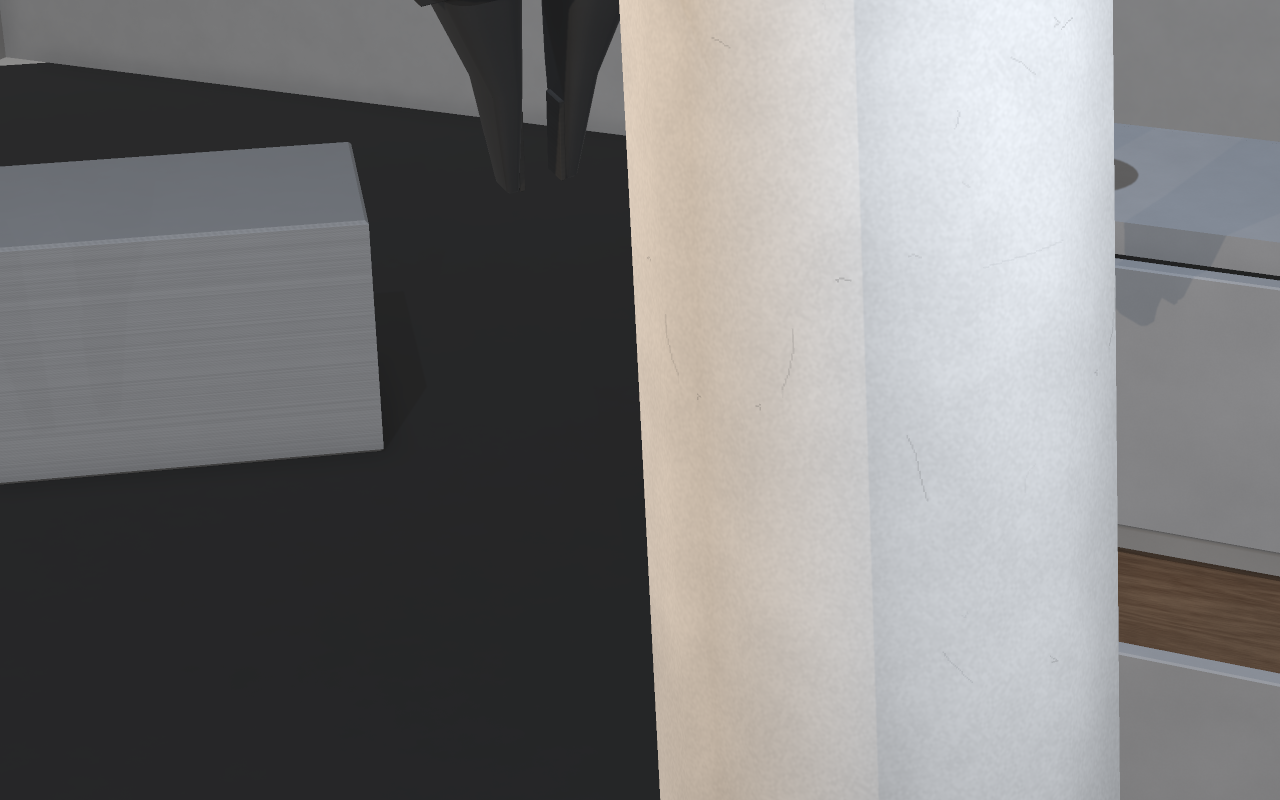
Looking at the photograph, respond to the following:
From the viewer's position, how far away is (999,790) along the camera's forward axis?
0.394 m

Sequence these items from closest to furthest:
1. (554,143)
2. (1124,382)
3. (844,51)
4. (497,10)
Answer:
1. (844,51)
2. (497,10)
3. (554,143)
4. (1124,382)

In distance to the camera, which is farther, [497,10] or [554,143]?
[554,143]

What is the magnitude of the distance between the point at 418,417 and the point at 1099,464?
2.843 meters

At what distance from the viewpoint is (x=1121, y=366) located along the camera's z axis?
52.65 inches

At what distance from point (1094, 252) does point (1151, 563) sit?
108.1cm

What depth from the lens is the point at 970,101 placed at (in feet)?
1.212

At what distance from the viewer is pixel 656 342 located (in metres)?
0.401

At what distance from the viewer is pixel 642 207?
0.401 metres

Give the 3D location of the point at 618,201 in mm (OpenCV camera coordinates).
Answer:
(-33, -303, 3959)

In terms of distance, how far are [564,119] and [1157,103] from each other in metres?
3.082

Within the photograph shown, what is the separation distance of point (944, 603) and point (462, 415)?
9.351 ft

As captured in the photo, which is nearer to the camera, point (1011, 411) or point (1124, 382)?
point (1011, 411)

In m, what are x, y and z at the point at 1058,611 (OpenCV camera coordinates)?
(0.064, 0.032, 0.394)

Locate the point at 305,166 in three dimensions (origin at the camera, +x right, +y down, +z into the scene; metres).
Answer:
(-0.413, -0.288, 3.203)

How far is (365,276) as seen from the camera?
303.7 centimetres

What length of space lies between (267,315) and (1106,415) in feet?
8.814

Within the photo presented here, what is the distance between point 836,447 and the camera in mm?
381

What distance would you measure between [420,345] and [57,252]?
2.010 feet

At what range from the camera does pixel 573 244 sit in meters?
3.786

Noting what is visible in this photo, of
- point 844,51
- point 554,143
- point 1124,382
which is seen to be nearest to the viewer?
point 844,51

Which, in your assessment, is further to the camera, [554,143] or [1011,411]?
[554,143]

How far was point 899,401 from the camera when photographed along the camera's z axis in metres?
0.378
